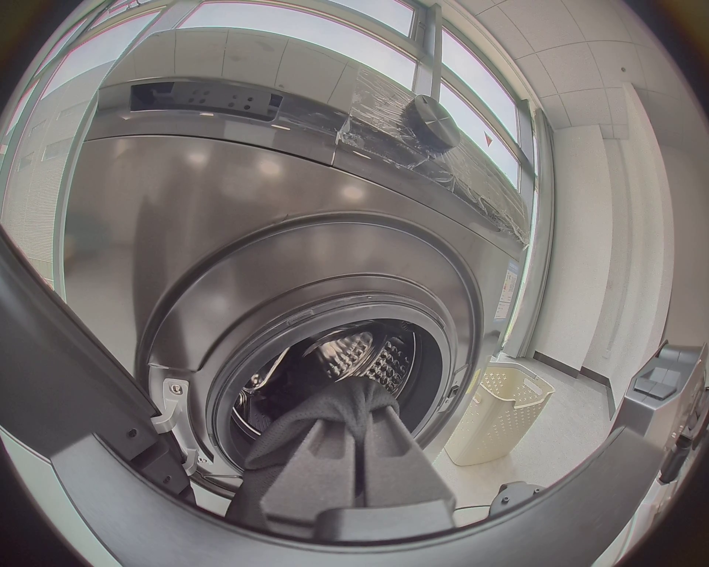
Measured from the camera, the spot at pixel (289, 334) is 0.143 meters away.
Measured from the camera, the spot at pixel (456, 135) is 0.145 meters away.
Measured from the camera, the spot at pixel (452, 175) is 0.161 meters away.
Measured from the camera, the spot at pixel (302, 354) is 0.468 meters away.
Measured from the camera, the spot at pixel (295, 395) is 0.358 meters away.
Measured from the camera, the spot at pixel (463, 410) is 0.330 meters away.
